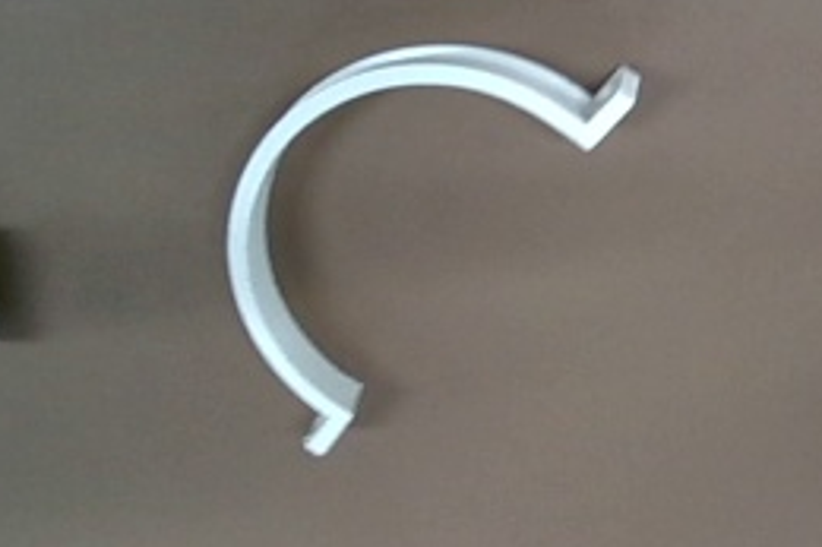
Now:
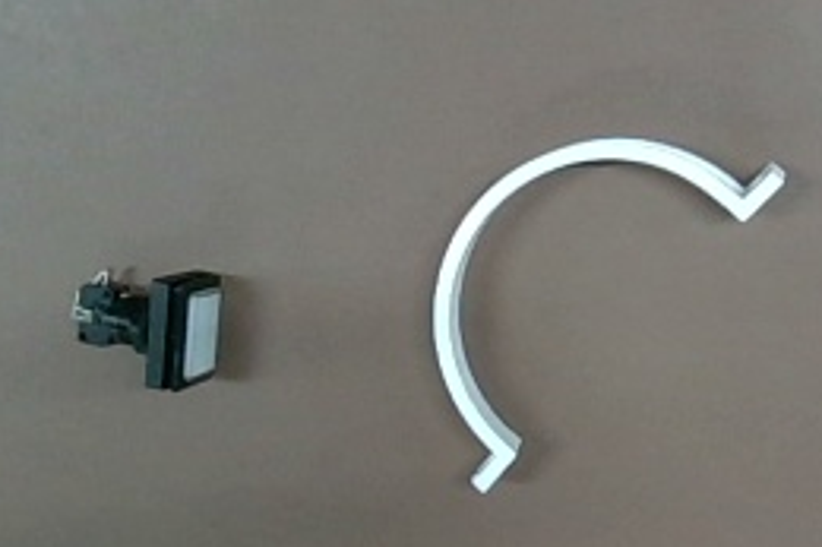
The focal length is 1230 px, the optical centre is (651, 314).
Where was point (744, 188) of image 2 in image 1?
[592, 101]
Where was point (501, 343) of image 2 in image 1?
[320, 279]
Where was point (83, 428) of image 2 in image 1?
out of view
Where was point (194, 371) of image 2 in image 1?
out of view
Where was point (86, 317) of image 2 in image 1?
out of view
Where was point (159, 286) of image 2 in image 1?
out of view
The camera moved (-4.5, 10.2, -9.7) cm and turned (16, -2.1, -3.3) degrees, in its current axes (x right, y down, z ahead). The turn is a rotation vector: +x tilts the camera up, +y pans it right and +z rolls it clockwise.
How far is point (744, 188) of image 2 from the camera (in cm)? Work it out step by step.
In image 1: (592, 101)
Lens distortion: small
Corrected for the turn = (592, 101) rotated by (-16, 2.1, 3.3) degrees = (640, 445)
Parallax in y = 445 - 188 = 257 px
Pixels from centre = 445 - 314 = 131 px
Depth = (focal length * move down - pixels from centre * move ahead) / parallax = (1230 * 10.2 - 131 * (-9.7)) / 257 = (12546 - (-1270.7)) / 257 = 13816.7 / 257 = 53.8 cm
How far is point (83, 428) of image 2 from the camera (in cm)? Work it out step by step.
In image 1: out of view, so can't triangulate
Depth ~ 57.7 cm
